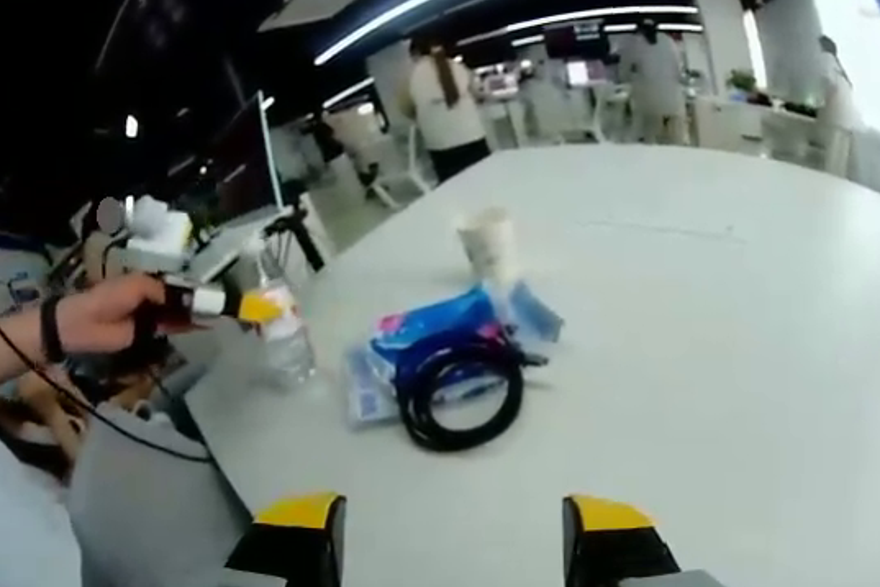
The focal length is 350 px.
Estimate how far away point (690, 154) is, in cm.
64.6
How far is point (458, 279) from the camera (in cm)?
46.3
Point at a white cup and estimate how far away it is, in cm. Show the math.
Location: (485, 232)
Endpoints: (469, 258), (513, 239)
Size in the image = sqrt((513 - 469)^2 + (258 - 239)^2) = 48 px
Physical size ≈ 5.6 cm
Depth = focal length * physical size / size in the image = 350 * 5.6 / 48 = 40.8 cm
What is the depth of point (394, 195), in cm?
349.3
